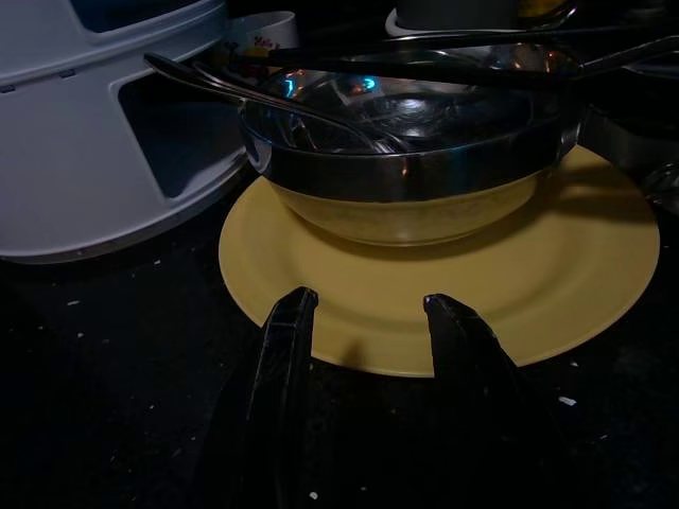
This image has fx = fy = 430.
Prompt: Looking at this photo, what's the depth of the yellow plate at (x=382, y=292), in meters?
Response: 0.202 m

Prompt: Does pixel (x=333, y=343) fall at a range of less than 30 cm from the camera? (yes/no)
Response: yes

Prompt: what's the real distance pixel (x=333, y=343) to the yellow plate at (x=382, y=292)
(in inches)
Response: 1.6 in

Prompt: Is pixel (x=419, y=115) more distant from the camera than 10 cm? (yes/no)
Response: yes

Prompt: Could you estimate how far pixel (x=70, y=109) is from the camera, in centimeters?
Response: 22.3 cm

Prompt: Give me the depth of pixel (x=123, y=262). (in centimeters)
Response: 26.4 cm

